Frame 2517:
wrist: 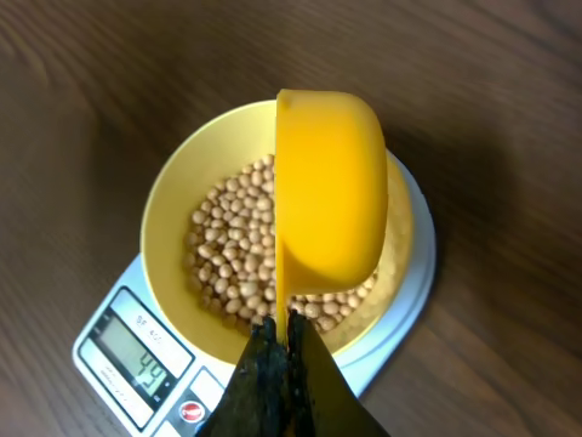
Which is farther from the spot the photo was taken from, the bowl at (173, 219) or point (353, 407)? The bowl at (173, 219).
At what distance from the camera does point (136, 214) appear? 28.2 centimetres.
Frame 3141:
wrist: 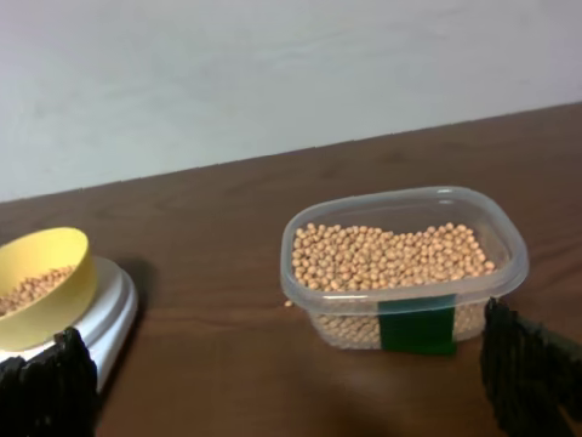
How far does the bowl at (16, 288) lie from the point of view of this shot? 35.7 centimetres.
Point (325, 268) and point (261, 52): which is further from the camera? Point (261, 52).
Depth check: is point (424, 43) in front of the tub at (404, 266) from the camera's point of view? No.
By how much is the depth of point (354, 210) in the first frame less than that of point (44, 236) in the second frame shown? 26.4 centimetres.
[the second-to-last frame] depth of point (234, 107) 29.0 centimetres.
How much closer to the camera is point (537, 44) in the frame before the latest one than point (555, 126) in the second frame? 27.4 centimetres.
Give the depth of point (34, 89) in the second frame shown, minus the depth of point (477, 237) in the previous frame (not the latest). 34.4 centimetres.
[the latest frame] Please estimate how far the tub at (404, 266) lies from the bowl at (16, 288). 35.0 centimetres.
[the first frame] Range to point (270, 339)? 8.5 centimetres.
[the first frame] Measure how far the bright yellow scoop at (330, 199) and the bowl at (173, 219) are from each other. 11.5 centimetres.
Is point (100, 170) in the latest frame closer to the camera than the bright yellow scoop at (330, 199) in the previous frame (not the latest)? No.
